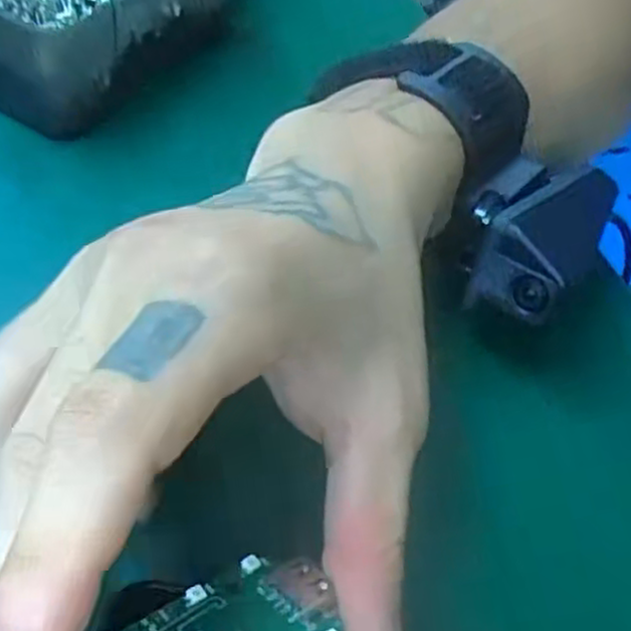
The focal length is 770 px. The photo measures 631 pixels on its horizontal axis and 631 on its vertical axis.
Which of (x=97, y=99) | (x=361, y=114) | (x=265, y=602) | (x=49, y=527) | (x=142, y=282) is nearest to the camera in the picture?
(x=49, y=527)

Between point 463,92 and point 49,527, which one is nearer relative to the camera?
point 49,527

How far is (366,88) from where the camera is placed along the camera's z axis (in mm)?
229

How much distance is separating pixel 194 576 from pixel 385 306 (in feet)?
0.246

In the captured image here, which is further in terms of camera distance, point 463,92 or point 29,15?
point 29,15

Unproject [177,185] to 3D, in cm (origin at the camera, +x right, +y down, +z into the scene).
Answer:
(-5.9, -5.4, 32.0)

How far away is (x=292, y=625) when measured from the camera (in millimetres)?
164

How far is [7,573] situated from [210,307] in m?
0.054

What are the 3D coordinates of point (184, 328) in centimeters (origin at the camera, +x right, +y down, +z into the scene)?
(-2.3, 0.2, 13.2)

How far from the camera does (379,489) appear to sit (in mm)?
170

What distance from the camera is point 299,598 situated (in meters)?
0.168

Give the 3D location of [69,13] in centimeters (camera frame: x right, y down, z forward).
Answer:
(-9.3, -11.3, 28.4)

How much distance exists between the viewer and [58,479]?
0.382 ft

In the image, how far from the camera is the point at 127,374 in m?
0.125

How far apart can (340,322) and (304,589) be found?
6.0 cm

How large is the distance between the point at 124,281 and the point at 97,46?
0.155 metres

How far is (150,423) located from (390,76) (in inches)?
5.99

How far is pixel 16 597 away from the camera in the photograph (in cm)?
11.1

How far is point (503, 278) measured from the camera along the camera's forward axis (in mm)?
225

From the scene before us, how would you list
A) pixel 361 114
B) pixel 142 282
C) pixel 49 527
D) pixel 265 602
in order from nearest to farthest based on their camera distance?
1. pixel 49 527
2. pixel 142 282
3. pixel 265 602
4. pixel 361 114

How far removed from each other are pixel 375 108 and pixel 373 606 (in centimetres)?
13.2

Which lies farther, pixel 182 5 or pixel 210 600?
pixel 182 5

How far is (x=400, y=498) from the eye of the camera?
0.171 m
